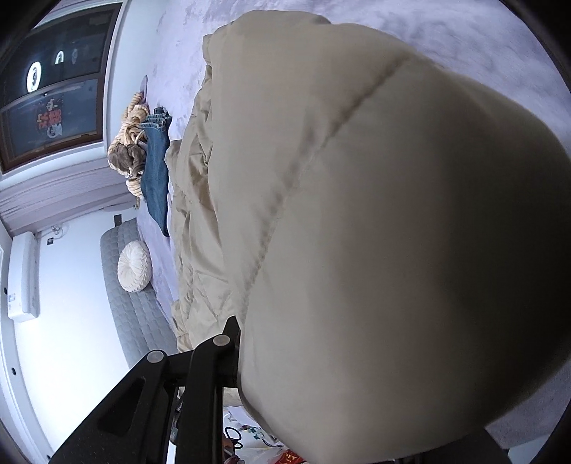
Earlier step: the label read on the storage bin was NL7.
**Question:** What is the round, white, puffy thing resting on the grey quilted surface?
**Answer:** It looks like a round white cushion.

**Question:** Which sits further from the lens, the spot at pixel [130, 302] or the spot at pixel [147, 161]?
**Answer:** spot at pixel [130, 302]

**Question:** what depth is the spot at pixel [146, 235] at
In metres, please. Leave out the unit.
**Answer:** 1.372

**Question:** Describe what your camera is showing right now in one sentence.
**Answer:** A fisheye view of a room shows a large piece of beige fabric close to the camera on a pale lavender surface, with black gripper parts at the bottom edge and a window and a grey quilted surface off to the left.

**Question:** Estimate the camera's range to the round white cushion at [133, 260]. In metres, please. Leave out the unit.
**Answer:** 1.297

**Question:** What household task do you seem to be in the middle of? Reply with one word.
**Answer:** Laundry

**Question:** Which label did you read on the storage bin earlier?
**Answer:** The label was NL7.

